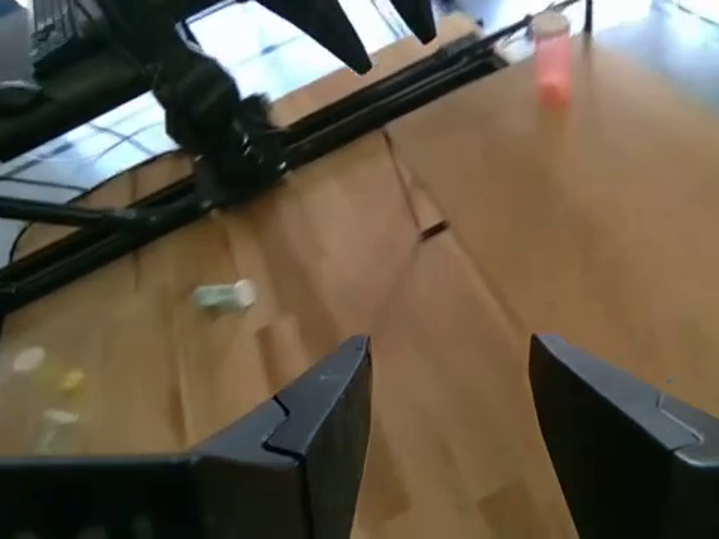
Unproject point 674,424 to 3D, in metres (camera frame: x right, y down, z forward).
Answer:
(0.043, 0.021, 0.062)

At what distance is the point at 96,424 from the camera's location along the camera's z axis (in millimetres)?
521

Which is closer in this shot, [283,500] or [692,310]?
[283,500]

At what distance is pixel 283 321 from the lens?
51.9 cm

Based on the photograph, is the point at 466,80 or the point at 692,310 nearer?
the point at 692,310

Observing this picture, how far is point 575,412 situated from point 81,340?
0.64 metres

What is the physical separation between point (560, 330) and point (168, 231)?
1.824 feet

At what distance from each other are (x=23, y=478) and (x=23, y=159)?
3.553ft

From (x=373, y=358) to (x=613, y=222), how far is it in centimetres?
25.0

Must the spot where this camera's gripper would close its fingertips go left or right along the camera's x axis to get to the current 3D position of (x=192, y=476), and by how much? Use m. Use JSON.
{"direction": "left", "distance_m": 0.034}

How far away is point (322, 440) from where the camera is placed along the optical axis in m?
0.06

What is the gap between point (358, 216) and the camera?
575 millimetres

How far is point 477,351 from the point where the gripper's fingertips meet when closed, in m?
0.34

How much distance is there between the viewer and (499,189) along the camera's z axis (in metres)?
0.33

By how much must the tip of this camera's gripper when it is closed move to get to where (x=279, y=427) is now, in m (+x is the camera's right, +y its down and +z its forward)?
(-0.033, 0.002, -0.042)

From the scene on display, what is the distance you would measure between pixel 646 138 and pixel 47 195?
846 mm

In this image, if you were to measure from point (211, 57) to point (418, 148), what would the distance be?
0.32 metres

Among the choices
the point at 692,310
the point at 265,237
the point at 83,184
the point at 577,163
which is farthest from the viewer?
the point at 83,184

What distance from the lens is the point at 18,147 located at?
89.5 cm

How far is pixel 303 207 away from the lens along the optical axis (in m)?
0.61

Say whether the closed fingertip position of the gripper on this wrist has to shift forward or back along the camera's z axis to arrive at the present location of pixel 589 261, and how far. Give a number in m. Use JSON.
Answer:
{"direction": "forward", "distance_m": 0.171}

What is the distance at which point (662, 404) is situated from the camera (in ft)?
0.22

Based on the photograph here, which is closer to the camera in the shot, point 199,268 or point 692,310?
point 692,310

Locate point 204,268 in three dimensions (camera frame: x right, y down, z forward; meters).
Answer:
(-0.185, -0.001, 0.608)

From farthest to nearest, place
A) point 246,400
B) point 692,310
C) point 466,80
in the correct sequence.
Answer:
point 466,80, point 246,400, point 692,310

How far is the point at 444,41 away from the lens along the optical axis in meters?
0.71

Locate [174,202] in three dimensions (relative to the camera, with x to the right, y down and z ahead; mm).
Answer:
(-243, -88, 672)
